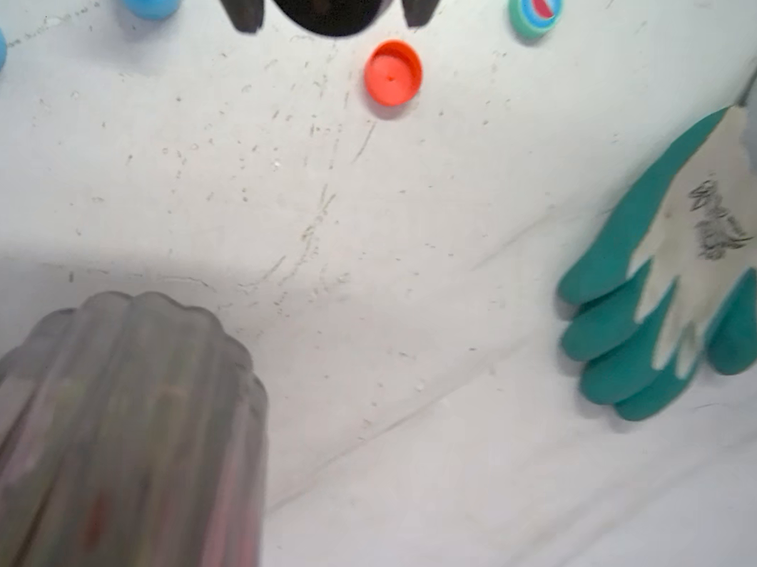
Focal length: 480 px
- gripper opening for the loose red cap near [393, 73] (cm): 2.7
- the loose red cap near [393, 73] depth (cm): 22.4
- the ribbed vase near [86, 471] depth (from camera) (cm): 9.1
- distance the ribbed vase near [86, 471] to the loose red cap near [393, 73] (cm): 19.5
